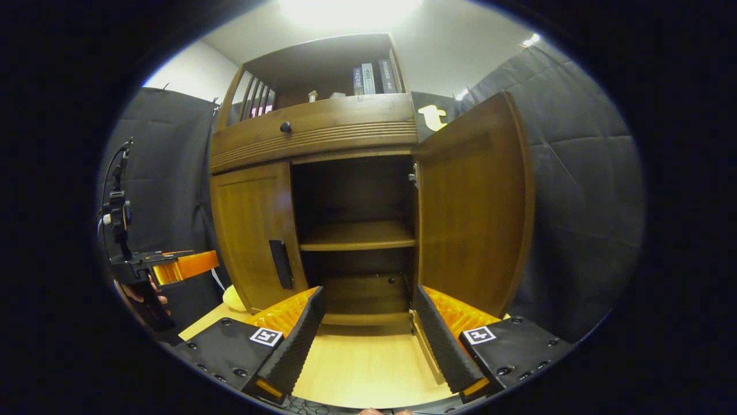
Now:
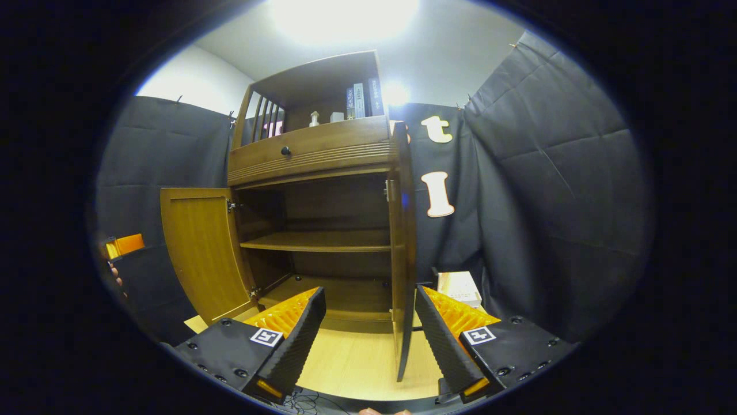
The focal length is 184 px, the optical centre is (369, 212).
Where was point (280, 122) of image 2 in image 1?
[269, 106]
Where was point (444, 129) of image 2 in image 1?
[442, 118]
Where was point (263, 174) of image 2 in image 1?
[255, 157]
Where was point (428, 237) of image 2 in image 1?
hidden
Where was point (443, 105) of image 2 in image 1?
[440, 95]
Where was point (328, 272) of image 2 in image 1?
[326, 271]
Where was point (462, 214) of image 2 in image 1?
hidden
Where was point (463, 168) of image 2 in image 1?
hidden
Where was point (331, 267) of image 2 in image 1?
[329, 264]
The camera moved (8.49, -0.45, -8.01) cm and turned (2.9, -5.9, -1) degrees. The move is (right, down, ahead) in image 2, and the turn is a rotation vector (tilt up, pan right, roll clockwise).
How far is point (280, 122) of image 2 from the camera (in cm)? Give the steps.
Same point in image 1: (269, 106)
Lens distortion: too large to triangulate
Estimated depth ≈ 77.3 cm
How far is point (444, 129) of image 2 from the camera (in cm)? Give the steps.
Same point in image 1: (442, 118)
Lens distortion: too large to triangulate
Estimated depth ≈ 110.4 cm
